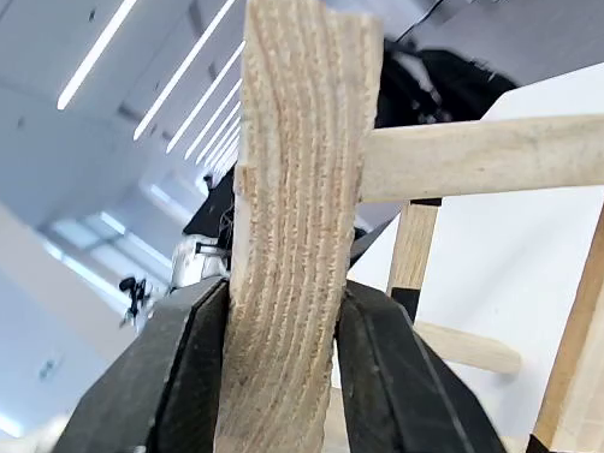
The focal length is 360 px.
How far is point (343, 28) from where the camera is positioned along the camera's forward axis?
0.295ft

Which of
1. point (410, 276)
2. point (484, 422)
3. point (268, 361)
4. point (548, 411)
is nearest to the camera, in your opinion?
point (484, 422)

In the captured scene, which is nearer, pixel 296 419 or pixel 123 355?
pixel 123 355

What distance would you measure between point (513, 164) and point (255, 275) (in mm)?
72

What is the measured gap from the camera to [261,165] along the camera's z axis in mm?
88

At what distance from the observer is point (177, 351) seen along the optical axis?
2.39 inches

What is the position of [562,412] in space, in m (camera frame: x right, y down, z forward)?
(0.090, 0.064, 0.124)

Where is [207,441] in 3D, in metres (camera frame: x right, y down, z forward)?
(-0.019, 0.042, 0.067)

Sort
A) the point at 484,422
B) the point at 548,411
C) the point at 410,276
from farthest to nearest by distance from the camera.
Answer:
the point at 410,276, the point at 548,411, the point at 484,422

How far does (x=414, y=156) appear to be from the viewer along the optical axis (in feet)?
0.310

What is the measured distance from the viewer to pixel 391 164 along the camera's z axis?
0.093 metres

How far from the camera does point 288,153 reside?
8.8 cm

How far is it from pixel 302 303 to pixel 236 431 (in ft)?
0.121

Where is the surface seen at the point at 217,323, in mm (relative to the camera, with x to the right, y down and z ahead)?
(-19, 22, 80)

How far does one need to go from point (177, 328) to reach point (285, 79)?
2.39 inches

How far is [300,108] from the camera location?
8.9 cm

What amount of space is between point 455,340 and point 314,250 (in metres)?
0.254

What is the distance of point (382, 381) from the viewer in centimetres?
5.9

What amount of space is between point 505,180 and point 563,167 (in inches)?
0.62

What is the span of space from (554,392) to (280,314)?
0.111 meters

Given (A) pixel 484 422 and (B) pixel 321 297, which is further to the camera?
(B) pixel 321 297

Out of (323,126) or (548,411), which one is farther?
(548,411)

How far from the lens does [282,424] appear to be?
0.088 m
